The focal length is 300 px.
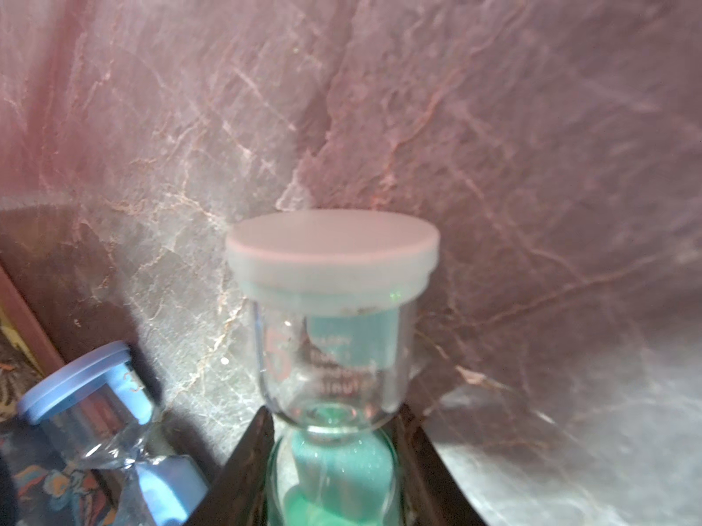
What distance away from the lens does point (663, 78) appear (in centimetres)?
5.8

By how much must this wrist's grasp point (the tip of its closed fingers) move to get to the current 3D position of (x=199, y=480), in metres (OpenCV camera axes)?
(-0.067, 0.049, 0.043)

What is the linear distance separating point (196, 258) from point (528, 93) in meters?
0.114

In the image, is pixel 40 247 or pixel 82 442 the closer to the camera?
pixel 82 442

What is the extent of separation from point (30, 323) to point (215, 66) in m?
0.208

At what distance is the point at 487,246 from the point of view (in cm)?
7.6

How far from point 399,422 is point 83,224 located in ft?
0.536

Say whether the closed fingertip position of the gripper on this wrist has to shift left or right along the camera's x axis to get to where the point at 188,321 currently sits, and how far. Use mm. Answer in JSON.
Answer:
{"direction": "left", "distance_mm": 65}

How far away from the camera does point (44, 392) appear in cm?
11.2

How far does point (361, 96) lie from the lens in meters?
0.076

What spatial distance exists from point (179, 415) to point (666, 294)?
18.7cm

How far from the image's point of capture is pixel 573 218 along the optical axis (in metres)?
0.068

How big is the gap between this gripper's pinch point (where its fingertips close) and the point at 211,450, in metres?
0.090

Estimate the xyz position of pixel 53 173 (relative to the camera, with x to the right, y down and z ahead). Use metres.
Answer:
(-0.146, -0.041, 0.132)

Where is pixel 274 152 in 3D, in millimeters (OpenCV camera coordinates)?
(-24, -32, 88)

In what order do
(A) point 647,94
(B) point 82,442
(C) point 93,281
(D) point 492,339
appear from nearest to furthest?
1. (A) point 647,94
2. (D) point 492,339
3. (B) point 82,442
4. (C) point 93,281

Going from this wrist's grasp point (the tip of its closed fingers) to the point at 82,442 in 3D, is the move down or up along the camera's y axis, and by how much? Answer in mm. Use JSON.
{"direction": "down", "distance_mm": 24}

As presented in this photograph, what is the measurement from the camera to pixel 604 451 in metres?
0.080

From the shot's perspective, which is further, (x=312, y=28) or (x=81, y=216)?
(x=81, y=216)

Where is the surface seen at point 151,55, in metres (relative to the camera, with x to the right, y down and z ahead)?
(-0.068, -0.066, 0.094)

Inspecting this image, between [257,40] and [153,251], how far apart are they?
0.090m

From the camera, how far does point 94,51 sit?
4.04 inches

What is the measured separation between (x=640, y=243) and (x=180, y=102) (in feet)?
0.427

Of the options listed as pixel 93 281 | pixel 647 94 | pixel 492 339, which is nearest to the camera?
pixel 647 94

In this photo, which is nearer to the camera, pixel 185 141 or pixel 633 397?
pixel 633 397

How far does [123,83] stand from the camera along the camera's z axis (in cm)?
10.2

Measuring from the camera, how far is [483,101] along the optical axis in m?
0.068
